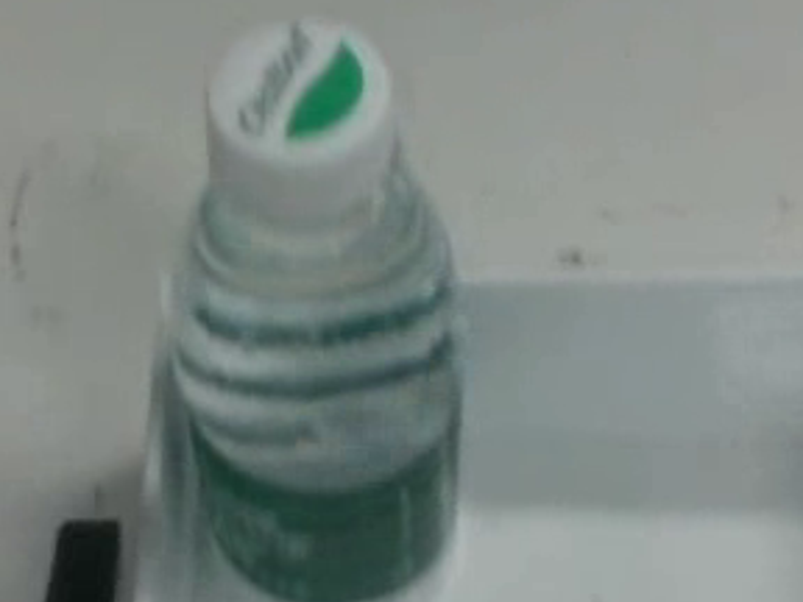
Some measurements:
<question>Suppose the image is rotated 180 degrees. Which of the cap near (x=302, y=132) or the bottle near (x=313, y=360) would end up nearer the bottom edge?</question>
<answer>the cap</answer>
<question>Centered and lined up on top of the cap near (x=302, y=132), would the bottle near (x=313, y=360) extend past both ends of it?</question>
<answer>yes</answer>
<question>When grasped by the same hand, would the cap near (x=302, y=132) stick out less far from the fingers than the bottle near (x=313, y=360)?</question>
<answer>yes</answer>
